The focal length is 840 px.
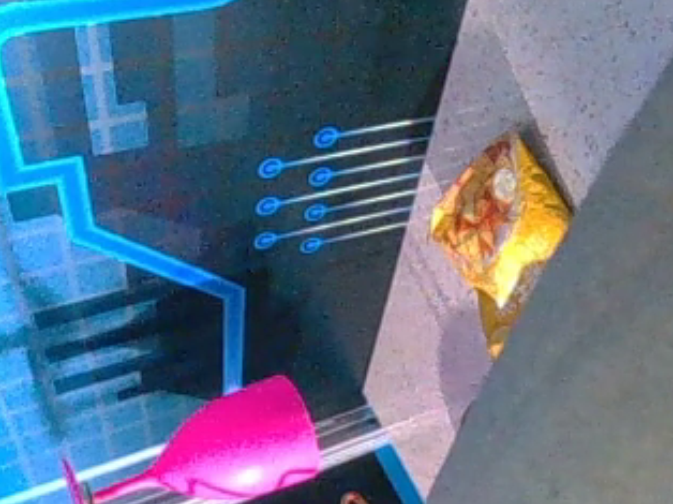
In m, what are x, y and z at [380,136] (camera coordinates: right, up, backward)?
(0.032, 0.081, -0.607)

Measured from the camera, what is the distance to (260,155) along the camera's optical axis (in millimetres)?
574

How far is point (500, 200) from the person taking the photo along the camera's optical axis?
51.7cm

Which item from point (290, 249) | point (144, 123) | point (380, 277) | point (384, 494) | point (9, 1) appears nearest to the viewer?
point (9, 1)

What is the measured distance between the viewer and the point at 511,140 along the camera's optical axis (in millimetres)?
506

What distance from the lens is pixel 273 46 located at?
512 mm

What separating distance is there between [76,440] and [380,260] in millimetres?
307

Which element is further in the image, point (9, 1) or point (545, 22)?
point (545, 22)

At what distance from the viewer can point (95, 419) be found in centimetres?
72.1

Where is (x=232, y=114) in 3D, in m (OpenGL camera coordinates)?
(-0.063, 0.083, -0.537)

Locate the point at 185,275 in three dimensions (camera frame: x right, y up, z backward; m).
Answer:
(-0.111, -0.019, -0.633)

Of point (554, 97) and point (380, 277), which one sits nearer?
point (554, 97)

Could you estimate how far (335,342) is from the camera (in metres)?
0.795

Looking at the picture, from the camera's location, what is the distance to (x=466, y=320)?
0.644 metres

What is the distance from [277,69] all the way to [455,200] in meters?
0.140

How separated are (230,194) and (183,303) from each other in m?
0.113

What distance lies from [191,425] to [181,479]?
0.039m

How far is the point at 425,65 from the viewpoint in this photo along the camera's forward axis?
0.572 meters

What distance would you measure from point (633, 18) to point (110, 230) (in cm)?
34.5

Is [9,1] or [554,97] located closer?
[9,1]

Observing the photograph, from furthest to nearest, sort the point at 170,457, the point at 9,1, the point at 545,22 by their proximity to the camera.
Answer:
the point at 170,457 → the point at 545,22 → the point at 9,1

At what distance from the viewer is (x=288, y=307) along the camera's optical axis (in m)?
0.719

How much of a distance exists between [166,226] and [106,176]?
0.065m
